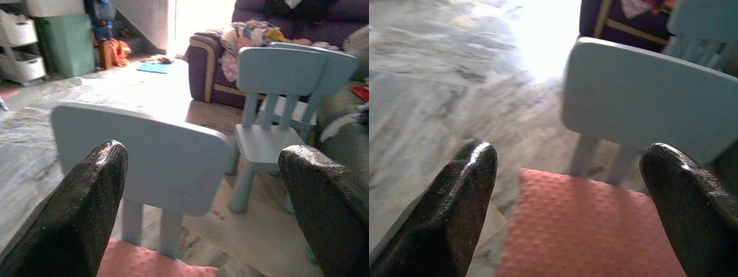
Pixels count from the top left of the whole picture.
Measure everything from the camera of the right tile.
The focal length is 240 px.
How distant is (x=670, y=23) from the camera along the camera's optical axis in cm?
95.1

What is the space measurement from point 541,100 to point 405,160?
2.254 ft

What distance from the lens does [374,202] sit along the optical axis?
0.82m

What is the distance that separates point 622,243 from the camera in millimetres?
461

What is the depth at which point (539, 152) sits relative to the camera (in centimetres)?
104.3

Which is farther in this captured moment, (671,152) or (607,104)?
(607,104)

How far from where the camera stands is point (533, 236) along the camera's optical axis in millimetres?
450

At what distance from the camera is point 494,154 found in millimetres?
104

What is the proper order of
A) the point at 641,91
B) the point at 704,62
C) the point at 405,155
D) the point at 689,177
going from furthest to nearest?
the point at 704,62 → the point at 405,155 → the point at 641,91 → the point at 689,177

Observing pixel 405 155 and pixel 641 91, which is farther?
pixel 405 155

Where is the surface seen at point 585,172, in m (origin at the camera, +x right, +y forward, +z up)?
(0.072, 0.573, -0.082)

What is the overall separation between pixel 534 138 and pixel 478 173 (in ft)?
3.33

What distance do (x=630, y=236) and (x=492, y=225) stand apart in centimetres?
52.4

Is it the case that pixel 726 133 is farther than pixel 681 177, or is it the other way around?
pixel 726 133

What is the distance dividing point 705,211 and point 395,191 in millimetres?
1012

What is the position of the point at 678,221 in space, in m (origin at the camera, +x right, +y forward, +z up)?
(0.040, 0.076, -0.027)

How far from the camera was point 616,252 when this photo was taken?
44.7cm

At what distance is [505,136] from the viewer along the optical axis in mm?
1069

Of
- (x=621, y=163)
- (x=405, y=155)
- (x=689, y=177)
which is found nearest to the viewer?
(x=689, y=177)

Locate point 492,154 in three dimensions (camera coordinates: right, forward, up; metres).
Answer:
(-0.027, 0.100, -0.007)

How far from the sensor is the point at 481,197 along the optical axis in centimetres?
8.1

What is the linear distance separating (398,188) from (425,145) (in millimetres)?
198

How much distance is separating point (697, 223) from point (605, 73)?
381mm
